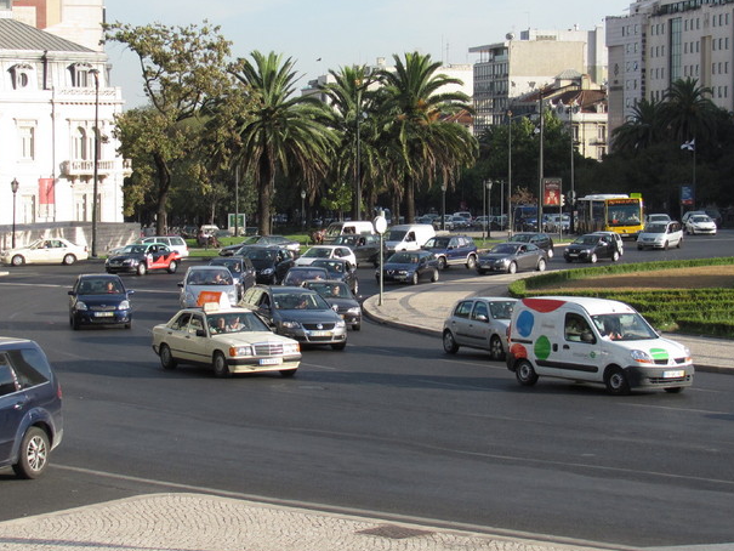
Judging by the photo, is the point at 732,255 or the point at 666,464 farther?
the point at 732,255

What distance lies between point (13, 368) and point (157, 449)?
9.77 feet

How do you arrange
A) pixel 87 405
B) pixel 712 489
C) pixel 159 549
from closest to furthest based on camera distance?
pixel 159 549 < pixel 712 489 < pixel 87 405

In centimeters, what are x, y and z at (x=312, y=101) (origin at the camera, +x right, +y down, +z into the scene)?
(-314, -1002, 7271)

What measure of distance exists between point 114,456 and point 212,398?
5780 millimetres

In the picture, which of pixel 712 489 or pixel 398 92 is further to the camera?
pixel 398 92

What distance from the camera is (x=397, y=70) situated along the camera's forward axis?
3026 inches

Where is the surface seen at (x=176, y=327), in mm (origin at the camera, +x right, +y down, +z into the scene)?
(-4038, 1093, 26792)

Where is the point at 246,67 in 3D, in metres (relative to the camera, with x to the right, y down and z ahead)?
(-6.79, -11.77, 71.33)

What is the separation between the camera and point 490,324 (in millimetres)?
29702

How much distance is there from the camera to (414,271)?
53979mm

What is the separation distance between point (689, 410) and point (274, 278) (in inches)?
1280

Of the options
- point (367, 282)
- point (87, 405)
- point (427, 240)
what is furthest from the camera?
point (427, 240)

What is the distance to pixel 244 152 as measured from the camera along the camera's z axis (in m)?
69.7

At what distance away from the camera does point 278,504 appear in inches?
530

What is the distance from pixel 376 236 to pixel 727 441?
50213 millimetres

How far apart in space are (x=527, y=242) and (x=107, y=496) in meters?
49.8

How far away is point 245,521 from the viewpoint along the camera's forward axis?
1223cm

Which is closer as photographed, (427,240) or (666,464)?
(666,464)

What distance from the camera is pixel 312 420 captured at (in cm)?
1961

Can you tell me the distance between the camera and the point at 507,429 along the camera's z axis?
62.3ft

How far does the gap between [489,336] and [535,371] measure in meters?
5.39

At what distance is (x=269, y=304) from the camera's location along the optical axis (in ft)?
101
